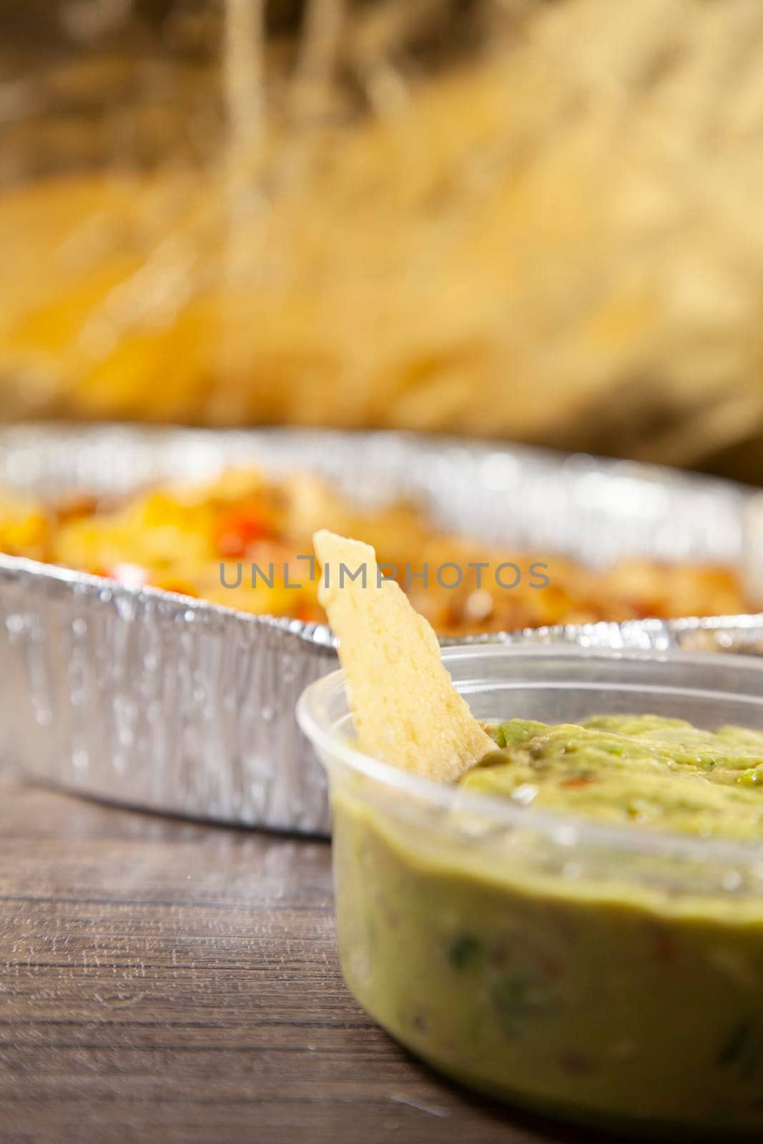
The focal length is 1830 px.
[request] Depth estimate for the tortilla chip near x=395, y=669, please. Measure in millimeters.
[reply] About 300 millimeters.
